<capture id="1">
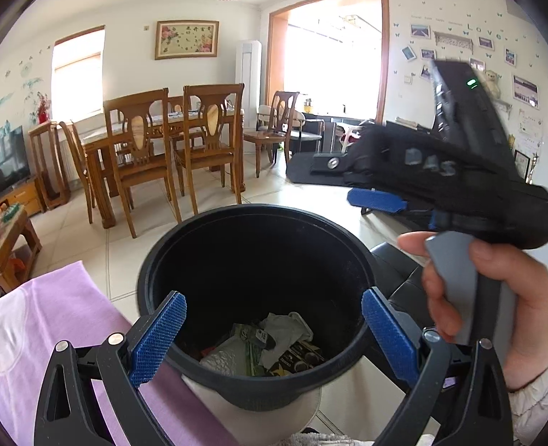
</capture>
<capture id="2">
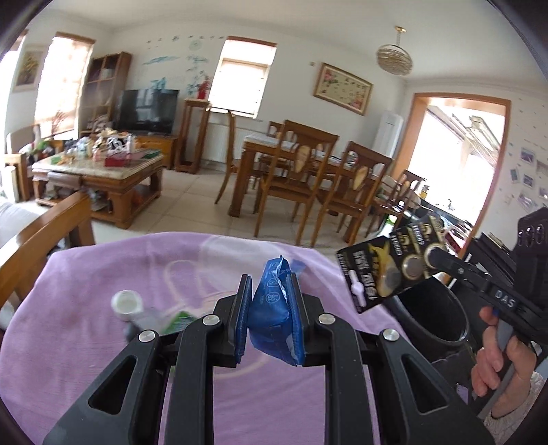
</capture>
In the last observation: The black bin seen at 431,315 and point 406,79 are 442.9 cm apart.
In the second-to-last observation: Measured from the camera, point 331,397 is 53.2 cm away.
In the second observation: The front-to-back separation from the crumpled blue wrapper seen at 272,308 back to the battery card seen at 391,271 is 6.7 cm.
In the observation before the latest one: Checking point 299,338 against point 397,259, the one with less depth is point 299,338.
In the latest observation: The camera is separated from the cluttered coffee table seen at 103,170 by 121.0 cm.
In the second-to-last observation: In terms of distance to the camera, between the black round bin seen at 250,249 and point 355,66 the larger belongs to point 355,66.
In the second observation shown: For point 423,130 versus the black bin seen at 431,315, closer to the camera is the black bin seen at 431,315.
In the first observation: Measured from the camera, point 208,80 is 287.6 cm away.
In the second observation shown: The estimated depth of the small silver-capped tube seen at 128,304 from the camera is 20.6 cm.
